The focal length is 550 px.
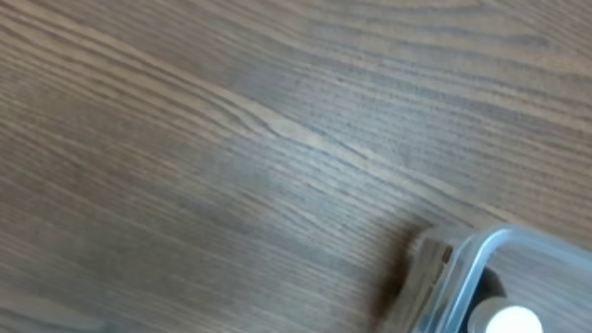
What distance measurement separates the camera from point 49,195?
1.076 feet

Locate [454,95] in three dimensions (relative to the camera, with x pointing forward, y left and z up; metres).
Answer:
(0.364, -0.105, 0.047)

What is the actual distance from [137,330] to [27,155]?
124 millimetres

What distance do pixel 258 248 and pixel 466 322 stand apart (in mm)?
134

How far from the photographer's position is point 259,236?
346mm

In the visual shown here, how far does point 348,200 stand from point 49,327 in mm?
200

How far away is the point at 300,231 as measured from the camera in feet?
1.146

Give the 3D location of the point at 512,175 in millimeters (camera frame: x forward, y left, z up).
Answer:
(370, -148, -6)

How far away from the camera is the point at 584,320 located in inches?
14.91

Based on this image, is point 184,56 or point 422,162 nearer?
point 184,56

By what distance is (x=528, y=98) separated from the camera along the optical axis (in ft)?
1.219

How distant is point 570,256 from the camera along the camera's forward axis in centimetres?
36.7

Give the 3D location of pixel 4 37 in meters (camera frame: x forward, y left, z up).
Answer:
(0.325, 0.169, 0.074)

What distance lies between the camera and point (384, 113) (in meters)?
0.357

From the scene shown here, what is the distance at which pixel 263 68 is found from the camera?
346mm

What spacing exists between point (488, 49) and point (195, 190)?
214mm

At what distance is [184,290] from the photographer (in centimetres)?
33.9

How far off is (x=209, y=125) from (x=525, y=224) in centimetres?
22.4

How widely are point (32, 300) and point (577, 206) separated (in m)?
0.364

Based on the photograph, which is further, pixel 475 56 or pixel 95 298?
pixel 475 56
